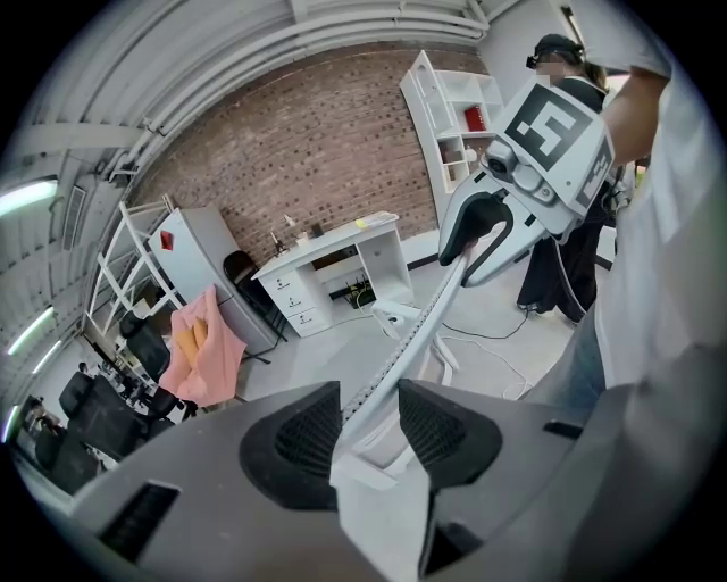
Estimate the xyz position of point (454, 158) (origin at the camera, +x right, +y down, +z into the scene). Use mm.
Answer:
(769, -1185, 1184)

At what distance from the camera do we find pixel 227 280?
1.21 meters

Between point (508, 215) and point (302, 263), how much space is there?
4.137ft

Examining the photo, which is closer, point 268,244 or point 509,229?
point 509,229

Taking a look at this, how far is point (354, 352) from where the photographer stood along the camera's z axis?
1.25m

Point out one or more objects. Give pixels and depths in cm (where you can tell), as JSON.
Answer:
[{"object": "white desk", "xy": [331, 246], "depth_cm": 117.1}, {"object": "pink cloth", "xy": [205, 340]}, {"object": "brick wall", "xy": [297, 149], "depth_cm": 122.2}]

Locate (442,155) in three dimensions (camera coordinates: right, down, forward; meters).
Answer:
(0.644, -1.186, 1.171)

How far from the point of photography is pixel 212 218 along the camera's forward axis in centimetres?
118.1

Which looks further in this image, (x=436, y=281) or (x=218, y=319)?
(x=436, y=281)

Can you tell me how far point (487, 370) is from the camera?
31.25 inches

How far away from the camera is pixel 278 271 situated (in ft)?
4.02

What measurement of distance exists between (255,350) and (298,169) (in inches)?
70.65

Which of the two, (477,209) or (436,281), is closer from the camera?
(477,209)

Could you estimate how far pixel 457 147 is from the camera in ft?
3.81

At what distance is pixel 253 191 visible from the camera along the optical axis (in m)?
1.33

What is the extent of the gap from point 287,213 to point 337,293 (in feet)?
3.30

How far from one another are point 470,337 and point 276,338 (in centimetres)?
171.1

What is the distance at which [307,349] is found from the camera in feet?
4.70
